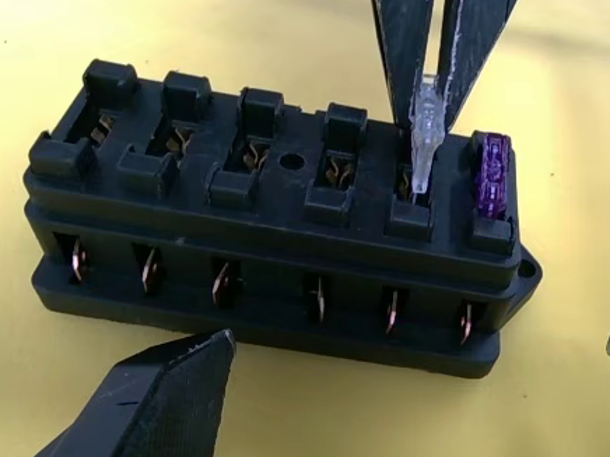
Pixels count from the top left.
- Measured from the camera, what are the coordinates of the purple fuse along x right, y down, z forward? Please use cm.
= (2.5, -3.0, 10.5)
